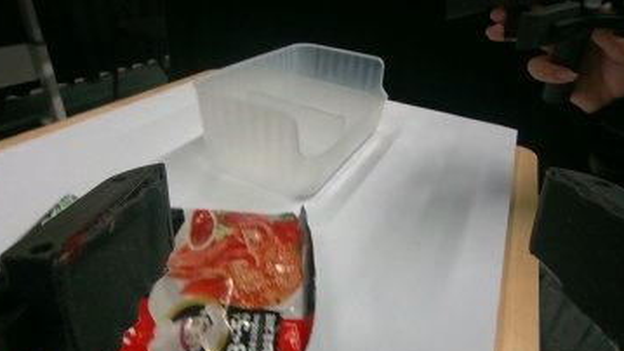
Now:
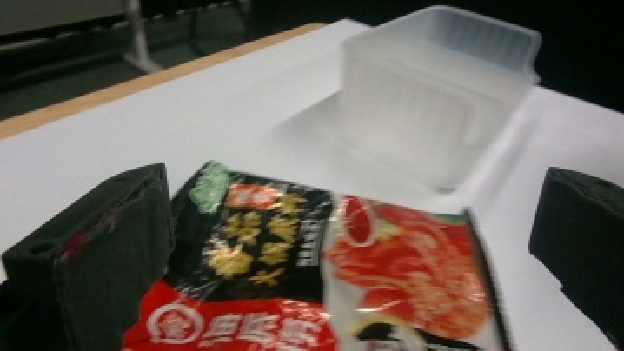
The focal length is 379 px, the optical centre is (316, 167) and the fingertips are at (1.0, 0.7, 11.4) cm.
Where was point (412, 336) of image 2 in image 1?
[219, 310]
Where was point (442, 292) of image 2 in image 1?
[258, 274]
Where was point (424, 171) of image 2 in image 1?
[279, 183]
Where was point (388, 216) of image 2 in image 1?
[226, 221]
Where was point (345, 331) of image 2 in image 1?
[162, 315]
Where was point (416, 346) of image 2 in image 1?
[220, 318]
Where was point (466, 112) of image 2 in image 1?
[295, 125]
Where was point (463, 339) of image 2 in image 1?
[267, 308]
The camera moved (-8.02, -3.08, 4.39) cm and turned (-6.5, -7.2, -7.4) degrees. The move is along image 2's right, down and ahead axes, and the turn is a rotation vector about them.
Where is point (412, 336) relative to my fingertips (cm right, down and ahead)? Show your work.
Same point in image 1: (219, 310)
Lens distortion: small
With the camera's turn undone = (219, 310) rotated by (6.5, 7.2, 7.4) degrees = (257, 250)
Parallax in x = 257 − 412 = -155 px
Pixels from centre = 257 − 316 = -59 px
Depth = (focal length × move right − pixels from centre × move ahead) / parallax = (379 × (-8.02) − (-59) × 4.39) / (-155) = (-3039.58 − (-259.01)) / (-155) = -2780.57 / (-155) = 17.9 cm
Right of the camera = (x − centre x) × depth / focal length = (412 − 316) × 17.9 / 379 = 4.5 cm
Down from the camera = (y − centre y) × depth / focal length = (336 − 167) × 17.9 / 379 = 8.0 cm
Offset = (right, down, depth) − fingertips = (4.5, 8.0, 17.9) − (1.0, 0.7, 11.4) = (3.5, 7.3, 6.5) cm
Is that point where the fingertips would close? no
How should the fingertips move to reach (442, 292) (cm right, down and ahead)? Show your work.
Same point in image 1: (258, 274)
Lens distortion: small
With the camera's turn undone = (258, 274) rotated by (6.5, 7.2, 7.4) degrees = (297, 223)
Parallax in x = 297 − 442 = -145 px
Pixels from centre = 297 − 316 = -19 px
Depth = (focal length × move right − pixels from centre × move ahead) / parallax = (379 × (-8.02) − (-19) × 4.39) / (-145) = (-3039.58 − (-83.41)) / (-145) = -2956.17 / (-145) = 20.4 cm
Right of the camera = (x − centre x) × depth / focal length = (442 − 316) × 20.4 / 379 = 6.8 cm
Down from the camera = (y − centre y) × depth / focal length = (292 − 167) × 20.4 / 379 = 6.7 cm
Offset = (right, down, depth) − fingertips = (6.8, 6.7, 20.4) − (1.0, 0.7, 11.4) = (5.8, 6.0, 9.0) cm
Is that point where the fingertips would close? no
